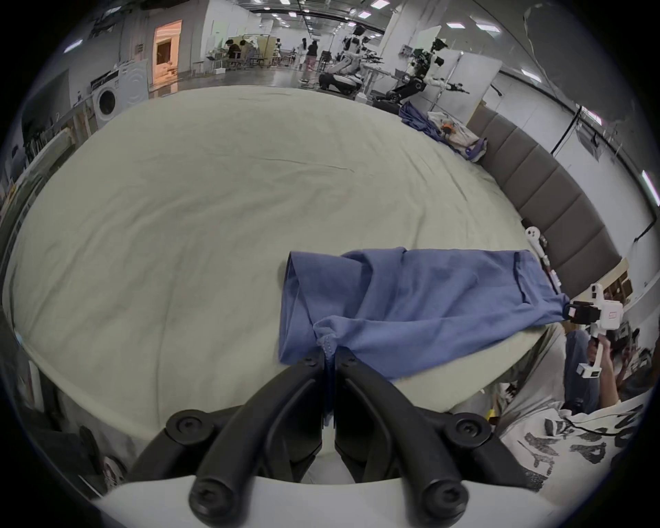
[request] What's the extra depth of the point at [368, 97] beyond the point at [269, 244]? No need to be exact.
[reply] 93 inches
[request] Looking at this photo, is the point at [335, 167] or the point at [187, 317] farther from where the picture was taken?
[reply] The point at [335, 167]
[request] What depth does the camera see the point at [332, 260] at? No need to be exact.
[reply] 7 inches
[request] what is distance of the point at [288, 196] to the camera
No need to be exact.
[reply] 10 inches
